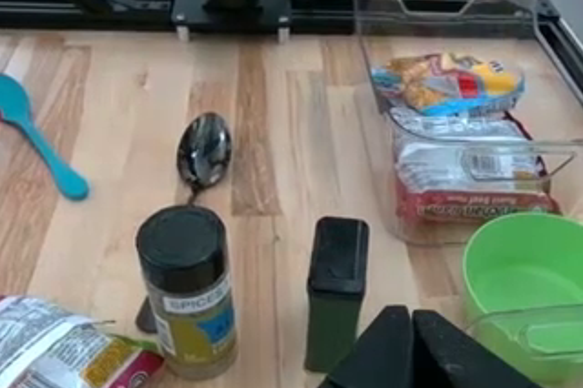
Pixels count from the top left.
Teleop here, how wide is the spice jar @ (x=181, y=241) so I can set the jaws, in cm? Best guess: 4.3 cm.
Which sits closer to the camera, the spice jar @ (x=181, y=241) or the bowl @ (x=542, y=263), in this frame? That would be the spice jar.
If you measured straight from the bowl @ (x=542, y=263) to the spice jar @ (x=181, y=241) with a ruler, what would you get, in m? Just about 0.265 m.
